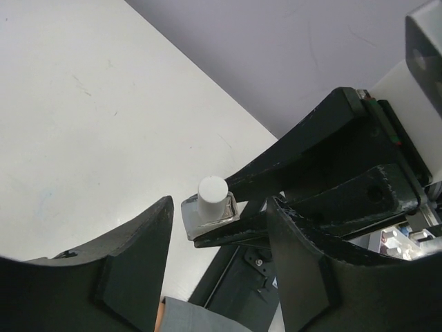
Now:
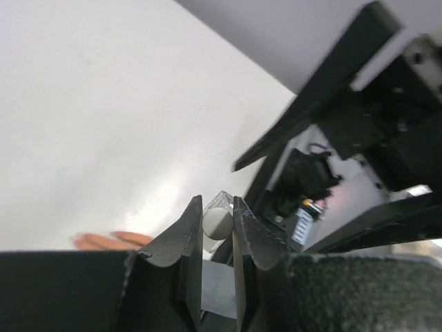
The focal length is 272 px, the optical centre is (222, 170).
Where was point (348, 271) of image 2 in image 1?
on the gripper
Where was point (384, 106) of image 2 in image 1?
moved
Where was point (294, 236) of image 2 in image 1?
[274, 282]
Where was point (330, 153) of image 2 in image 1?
hidden
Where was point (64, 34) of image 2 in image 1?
[67, 65]
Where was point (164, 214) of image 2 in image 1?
hidden
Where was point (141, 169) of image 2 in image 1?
[126, 201]
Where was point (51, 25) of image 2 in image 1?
[55, 55]
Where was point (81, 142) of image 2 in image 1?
[68, 168]
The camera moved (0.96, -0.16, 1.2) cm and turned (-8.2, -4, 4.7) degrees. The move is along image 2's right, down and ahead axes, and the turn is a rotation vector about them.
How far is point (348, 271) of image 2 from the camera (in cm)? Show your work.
Same point in image 1: it moves with the camera, so can't triangulate
Estimated depth ~ 3.3 cm
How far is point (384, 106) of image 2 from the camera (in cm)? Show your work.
Same point in image 1: it moved, so can't triangulate
Estimated depth ~ 16.8 cm
